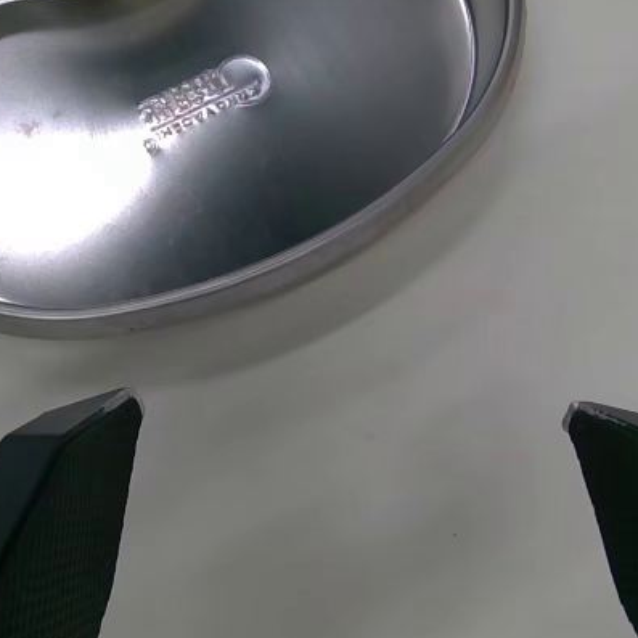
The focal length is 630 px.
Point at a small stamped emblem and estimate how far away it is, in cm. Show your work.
Position in the image: (240, 84)
Edges: (145, 127), (267, 70)
Size in pixels = sqrt((267 - 145)**2 + (127 - 70)**2) = 135 px
Physical size ~ 3.7 cm
Depth = focal length * physical size / size in pixels = 630 * 3.7 / 135 = 17.3 cm
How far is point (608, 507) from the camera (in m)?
0.090
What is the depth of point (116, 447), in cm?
8.9
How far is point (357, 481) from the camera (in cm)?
14.2
